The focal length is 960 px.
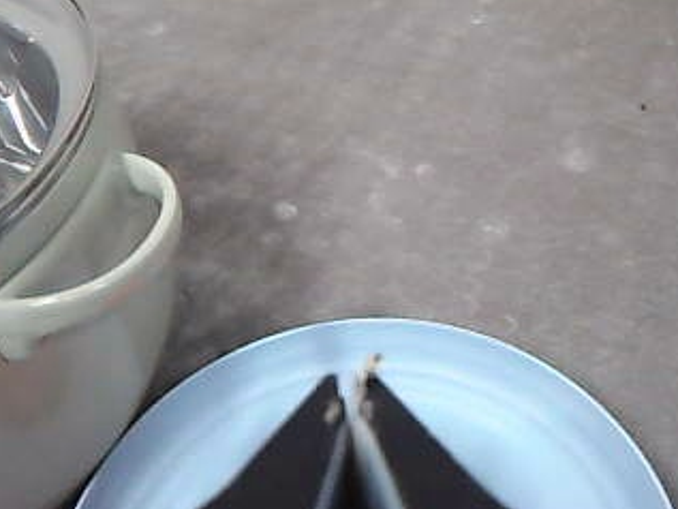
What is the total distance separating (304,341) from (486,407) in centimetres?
7.4

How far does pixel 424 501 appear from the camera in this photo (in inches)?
3.68

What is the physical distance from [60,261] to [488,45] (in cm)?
33.5

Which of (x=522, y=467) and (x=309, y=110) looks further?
(x=309, y=110)

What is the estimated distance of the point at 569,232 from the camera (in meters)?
0.440

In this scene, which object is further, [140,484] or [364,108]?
[364,108]

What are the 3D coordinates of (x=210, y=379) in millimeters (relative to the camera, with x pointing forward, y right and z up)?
(371, -49, -48)

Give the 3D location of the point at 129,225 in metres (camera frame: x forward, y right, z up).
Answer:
(0.321, -0.070, 0.010)

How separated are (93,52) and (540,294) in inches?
8.32

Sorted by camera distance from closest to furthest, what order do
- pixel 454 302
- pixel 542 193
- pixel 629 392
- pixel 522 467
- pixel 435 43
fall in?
1. pixel 522 467
2. pixel 629 392
3. pixel 454 302
4. pixel 542 193
5. pixel 435 43

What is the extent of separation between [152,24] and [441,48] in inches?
7.21

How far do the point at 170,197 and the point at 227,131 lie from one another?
0.745ft

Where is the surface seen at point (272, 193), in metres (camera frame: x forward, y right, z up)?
(0.476, -0.033, 0.030)

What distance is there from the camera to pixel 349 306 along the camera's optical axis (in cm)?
42.1

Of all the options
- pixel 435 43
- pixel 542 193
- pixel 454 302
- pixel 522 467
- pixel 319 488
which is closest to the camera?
pixel 319 488

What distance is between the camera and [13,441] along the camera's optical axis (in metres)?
0.301

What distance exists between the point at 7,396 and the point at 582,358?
221 mm

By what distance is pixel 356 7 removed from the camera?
593 mm

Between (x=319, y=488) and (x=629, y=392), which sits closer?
(x=319, y=488)

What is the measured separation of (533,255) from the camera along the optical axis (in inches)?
16.99

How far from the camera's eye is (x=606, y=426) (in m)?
0.339

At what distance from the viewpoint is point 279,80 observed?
54.5 centimetres

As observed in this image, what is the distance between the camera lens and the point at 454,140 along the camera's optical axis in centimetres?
49.4
